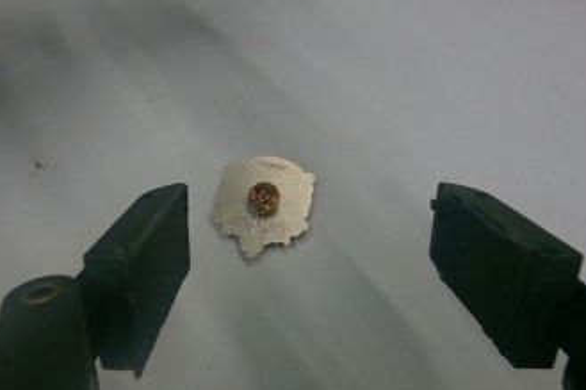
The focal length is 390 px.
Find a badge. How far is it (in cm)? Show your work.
Pixel: (262, 205)
Edges: (220, 194), (305, 220)
Span in pixels = √((305 - 220)² + (220 - 194)²) = 89 px
Real span ≈ 3.2 cm
Distance from the camera = focal length × real span / span in pixels = 390 × 3.2 / 89 = 14.0 cm
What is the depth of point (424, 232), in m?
0.133
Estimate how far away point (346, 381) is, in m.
0.109
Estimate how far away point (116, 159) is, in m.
0.151
